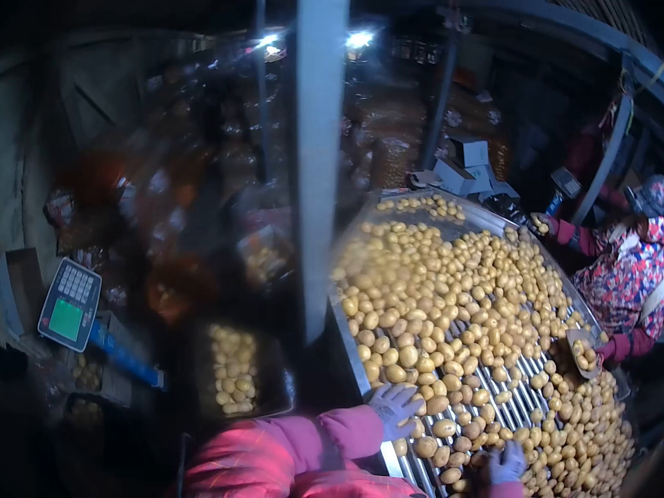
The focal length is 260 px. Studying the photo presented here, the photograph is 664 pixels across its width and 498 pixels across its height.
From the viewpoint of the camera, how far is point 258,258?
1.06m

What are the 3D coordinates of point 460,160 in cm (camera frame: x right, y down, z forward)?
(155.6, -106.5, 267.5)

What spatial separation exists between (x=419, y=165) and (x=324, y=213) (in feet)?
8.25

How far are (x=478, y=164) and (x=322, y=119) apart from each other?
2.70 m

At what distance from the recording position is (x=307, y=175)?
0.29 metres

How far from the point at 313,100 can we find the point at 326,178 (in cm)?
10.0

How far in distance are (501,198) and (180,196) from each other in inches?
93.19

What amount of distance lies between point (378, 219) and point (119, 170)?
5.021 feet

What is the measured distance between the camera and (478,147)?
7.069 ft

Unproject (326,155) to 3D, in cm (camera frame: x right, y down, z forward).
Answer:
(-0.6, -10.7, 27.8)

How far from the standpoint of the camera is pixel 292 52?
9.059 feet

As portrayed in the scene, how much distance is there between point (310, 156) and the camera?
0.27 meters

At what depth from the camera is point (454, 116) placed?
2405mm

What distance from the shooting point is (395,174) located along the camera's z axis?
2.05m

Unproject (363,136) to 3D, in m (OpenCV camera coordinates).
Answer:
(0.282, -0.999, 2.105)

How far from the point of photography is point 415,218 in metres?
1.02

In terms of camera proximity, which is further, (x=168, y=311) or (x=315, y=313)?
(x=168, y=311)

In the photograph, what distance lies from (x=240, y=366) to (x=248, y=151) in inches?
71.89

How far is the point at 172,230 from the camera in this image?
1.63 m
